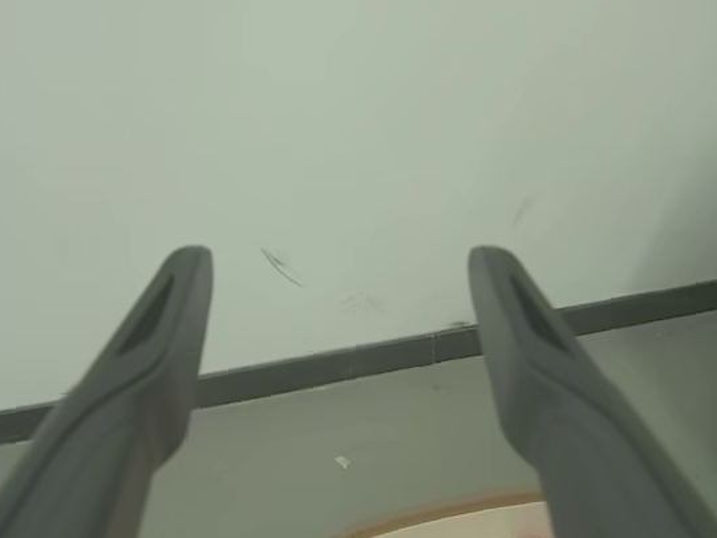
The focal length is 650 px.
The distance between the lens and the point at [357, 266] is 681 millimetres.
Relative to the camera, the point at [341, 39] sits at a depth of 528 millimetres.
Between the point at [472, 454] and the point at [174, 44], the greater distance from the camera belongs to the point at [472, 454].
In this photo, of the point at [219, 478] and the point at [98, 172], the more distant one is the point at [219, 478].
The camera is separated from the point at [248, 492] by 650 millimetres.
